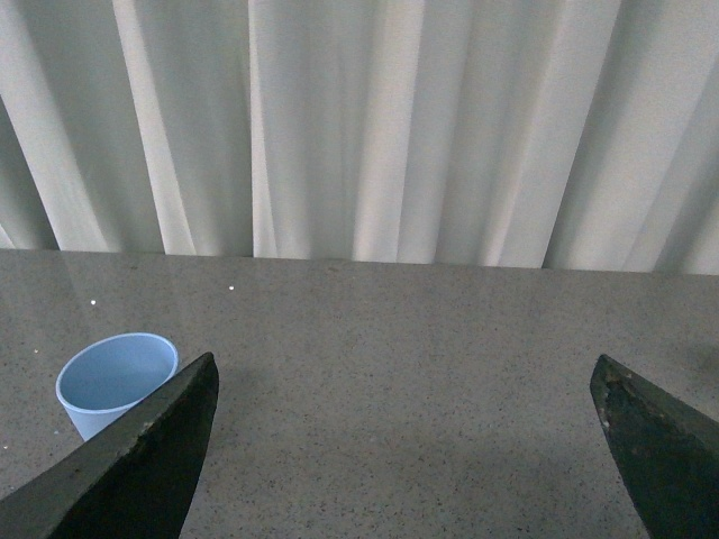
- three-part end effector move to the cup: left 205 millimeters, down 179 millimeters and forward 199 millimeters
